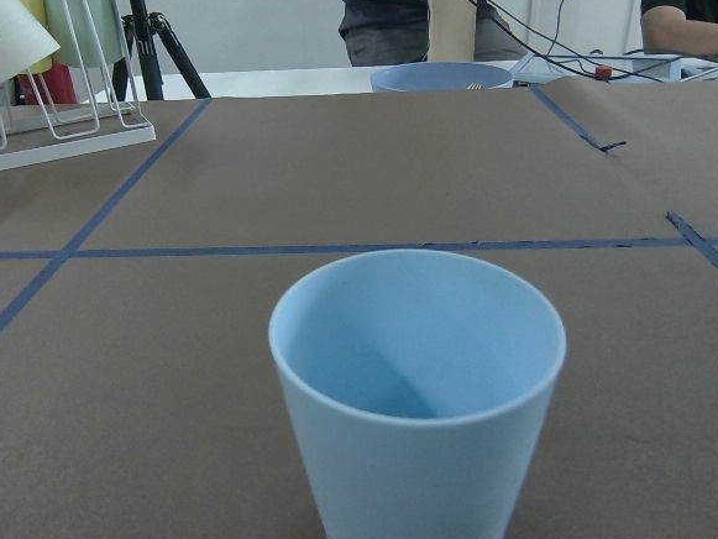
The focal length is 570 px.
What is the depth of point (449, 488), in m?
0.135
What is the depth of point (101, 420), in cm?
24.6
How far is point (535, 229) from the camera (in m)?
0.379
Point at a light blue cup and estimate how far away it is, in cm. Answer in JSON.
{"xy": [418, 357], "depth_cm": 19.5}
